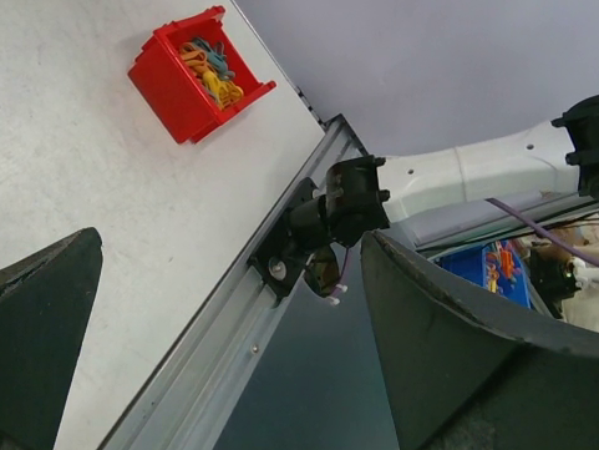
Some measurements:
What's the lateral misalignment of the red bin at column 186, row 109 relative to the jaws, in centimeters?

Left 6.8 cm

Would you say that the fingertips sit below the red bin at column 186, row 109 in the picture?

Yes

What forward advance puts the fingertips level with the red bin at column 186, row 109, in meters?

0.318 m

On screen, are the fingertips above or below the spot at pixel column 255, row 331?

Above

